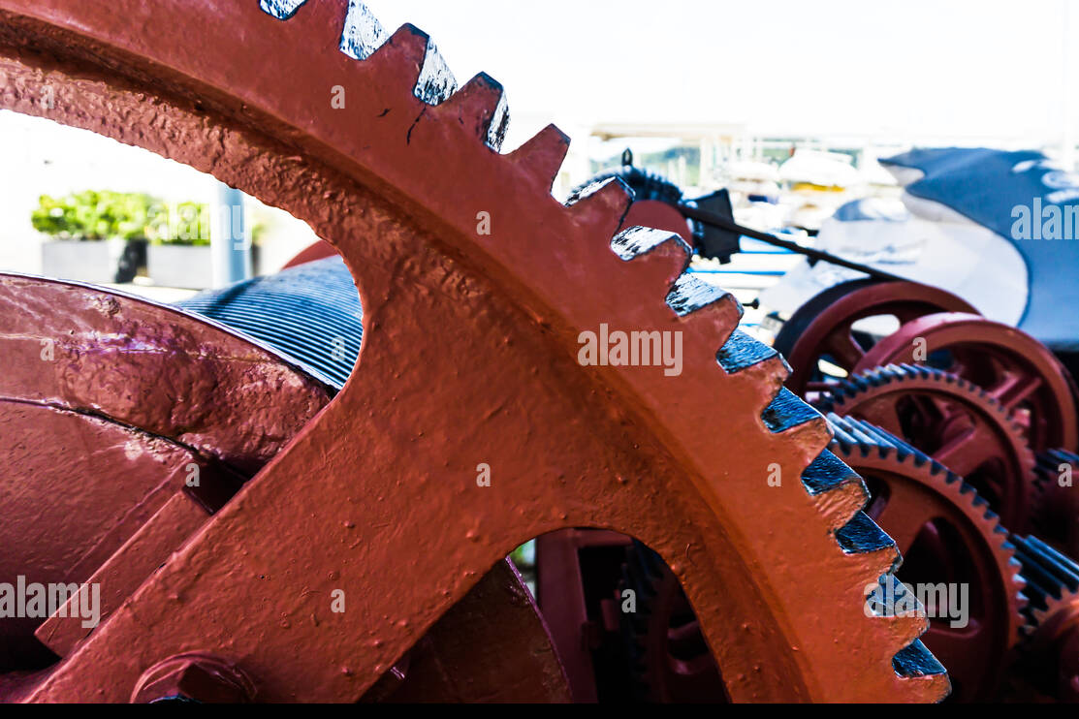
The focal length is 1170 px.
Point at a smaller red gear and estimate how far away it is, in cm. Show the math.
Pixel: (941, 550)
Endpoints: (851, 417), (1004, 667)
Apparent span = √((1004 - 851)² + (667 - 417)²) = 293 px
Physical span ≈ 46.2 cm
Distance = focal length × physical span / apparent span = 1170 × 46.2 / 293 = 184.5 cm
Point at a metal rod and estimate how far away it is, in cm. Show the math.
Pixel: (777, 242)
Endpoints: (679, 206), (903, 277)
Apparent span = √((903 - 679)² + (277 - 206)²) = 235 px
Physical span ≈ 50.8 cm
Distance = focal length × physical span / apparent span = 1170 × 50.8 / 235 = 252.9 cm
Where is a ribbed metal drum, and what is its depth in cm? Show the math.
Pixel: (295, 315)
Endpoints: (180, 302), (362, 331)
Apparent span = √((362 - 180)² + (331 - 302)²) = 184 px
Physical span ≈ 28.8 cm
Distance = focal length × physical span / apparent span = 1170 × 28.8 / 184 = 183.1 cm
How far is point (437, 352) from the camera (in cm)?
107.5
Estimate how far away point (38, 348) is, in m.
1.134
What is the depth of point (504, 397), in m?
1.083
